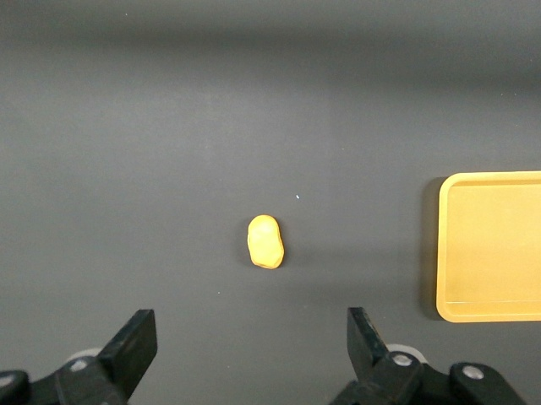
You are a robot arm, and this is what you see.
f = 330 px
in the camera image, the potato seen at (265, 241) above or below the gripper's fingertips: above
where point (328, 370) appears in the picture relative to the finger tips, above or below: below
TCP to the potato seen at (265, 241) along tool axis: 38.7 cm
